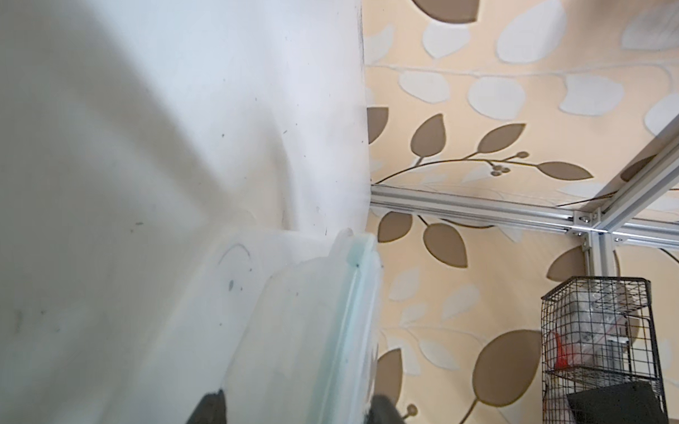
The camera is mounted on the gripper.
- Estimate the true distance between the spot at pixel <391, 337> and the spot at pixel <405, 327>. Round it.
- Estimated: 0.03 metres.
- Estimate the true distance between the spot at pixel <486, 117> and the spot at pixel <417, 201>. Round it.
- Estimated: 0.24 metres.
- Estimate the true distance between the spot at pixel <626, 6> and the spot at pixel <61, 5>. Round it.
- Estimated: 0.49 metres.
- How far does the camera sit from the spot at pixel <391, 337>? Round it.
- 0.70 metres, roughly.
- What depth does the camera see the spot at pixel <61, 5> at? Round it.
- Close to 0.07 metres.
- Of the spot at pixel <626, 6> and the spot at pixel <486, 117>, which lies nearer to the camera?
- The spot at pixel <626, 6> is the nearer one.
